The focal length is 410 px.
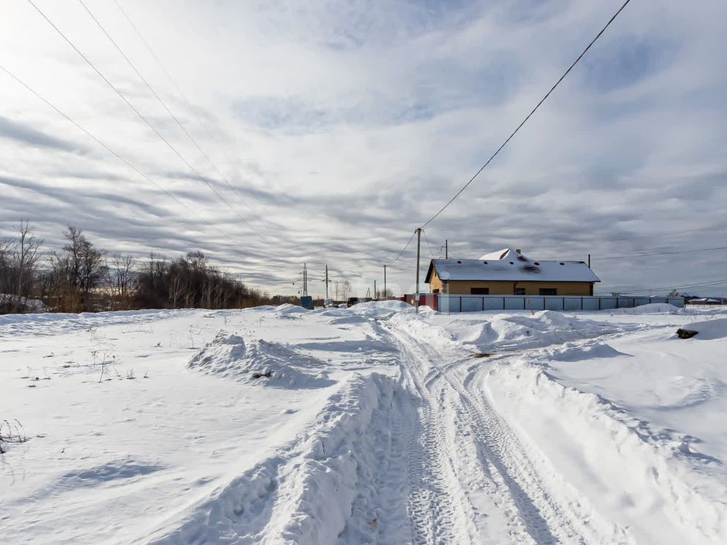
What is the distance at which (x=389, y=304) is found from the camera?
50268mm

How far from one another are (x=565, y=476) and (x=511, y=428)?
5.88 feet

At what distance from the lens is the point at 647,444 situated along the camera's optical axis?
15.7 ft

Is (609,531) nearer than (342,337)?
Yes

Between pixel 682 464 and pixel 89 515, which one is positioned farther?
pixel 682 464

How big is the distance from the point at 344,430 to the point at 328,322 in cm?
2273

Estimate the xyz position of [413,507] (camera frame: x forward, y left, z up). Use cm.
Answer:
(411, -52, -242)

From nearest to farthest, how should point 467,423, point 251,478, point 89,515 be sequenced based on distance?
point 89,515, point 251,478, point 467,423

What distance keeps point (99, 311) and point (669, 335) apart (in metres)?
39.1

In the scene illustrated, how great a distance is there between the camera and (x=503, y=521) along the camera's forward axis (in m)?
3.76

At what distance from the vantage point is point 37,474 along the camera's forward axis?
4.13m

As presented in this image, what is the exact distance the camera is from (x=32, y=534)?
309 cm

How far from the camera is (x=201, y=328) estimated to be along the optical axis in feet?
73.8

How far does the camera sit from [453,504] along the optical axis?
412cm

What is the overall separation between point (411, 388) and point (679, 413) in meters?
5.17

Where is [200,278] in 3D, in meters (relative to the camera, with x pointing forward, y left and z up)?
(70.49, 27.24, -1.24)

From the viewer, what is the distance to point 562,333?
2049 cm

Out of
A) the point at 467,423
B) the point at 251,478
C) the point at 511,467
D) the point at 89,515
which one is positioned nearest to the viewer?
the point at 89,515

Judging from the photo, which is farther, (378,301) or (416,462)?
(378,301)

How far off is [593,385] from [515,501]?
535 centimetres

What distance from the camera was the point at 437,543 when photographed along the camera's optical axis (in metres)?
3.51

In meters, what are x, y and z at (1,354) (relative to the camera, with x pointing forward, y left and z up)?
(12.70, 10.66, -2.46)

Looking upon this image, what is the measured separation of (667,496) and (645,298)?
1848 inches
